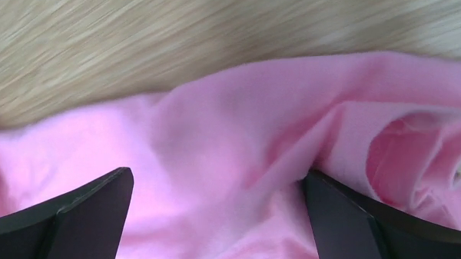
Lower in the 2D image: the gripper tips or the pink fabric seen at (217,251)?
the pink fabric seen at (217,251)

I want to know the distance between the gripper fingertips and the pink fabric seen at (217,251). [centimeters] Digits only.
5.4

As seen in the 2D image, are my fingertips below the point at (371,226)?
no

